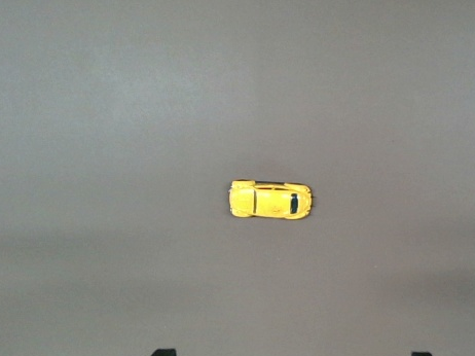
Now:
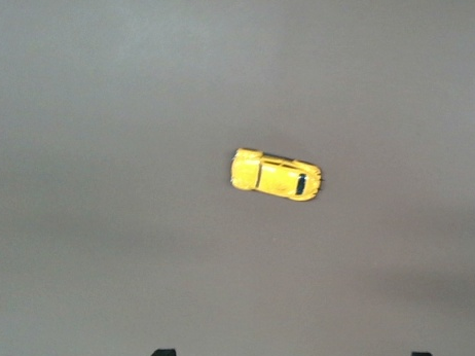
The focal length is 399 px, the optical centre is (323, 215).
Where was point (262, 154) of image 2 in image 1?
[255, 183]
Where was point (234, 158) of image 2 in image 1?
[230, 190]
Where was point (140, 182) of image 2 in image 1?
[148, 226]
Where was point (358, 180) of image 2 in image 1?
[346, 192]
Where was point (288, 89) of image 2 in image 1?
[269, 120]
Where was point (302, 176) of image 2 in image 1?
[294, 196]
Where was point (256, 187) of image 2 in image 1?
[254, 213]
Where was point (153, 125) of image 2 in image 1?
[153, 172]
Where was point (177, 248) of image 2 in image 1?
[189, 282]
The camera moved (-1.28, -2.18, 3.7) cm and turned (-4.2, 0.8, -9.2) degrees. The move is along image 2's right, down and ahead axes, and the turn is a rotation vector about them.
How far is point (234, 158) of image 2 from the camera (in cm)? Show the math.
In image 1: (230, 190)
Lens distortion: small
With the camera's turn undone = (230, 190) rotated by (4.2, -0.8, 9.2) degrees = (231, 145)
Shift in y = 145 - 158 = -13 px
Pixels from centre = 145 - 215 = -70 px
Depth = (focal length * move down - pixels from centre * move ahead) / shift = (399 * (-2.18) - (-70) * 3.7) / (-13) = (-869.82 - (-259)) / (-13) = -610.82 / (-13) = 47.0 cm
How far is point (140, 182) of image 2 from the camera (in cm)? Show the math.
In image 1: (148, 226)
Lens distortion: small
With the camera's turn undone = (148, 226) rotated by (4.2, -0.8, 9.2) degrees = (144, 168)
Shift in y = 168 - 182 = -14 px
Pixels from centre = 168 - 215 = -47 px
Depth = (focal length * move down - pixels from centre * move ahead) / shift = (399 * (-2.18) - (-47) * 3.7) / (-14) = (-869.82 - (-173.9)) / (-14) = -695.92 / (-14) = 49.7 cm
